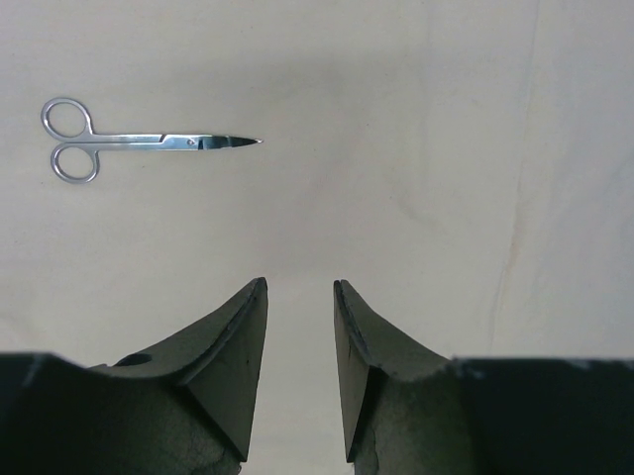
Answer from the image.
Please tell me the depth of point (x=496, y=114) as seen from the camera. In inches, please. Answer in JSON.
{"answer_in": 11.3}
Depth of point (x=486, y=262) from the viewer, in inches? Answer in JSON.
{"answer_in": 13.1}
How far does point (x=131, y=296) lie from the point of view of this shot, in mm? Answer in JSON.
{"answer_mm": 290}
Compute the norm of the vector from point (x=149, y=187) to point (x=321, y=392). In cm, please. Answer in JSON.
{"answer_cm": 22.8}
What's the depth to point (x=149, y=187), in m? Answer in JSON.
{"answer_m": 0.265}
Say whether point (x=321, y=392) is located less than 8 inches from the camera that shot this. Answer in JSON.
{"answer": false}
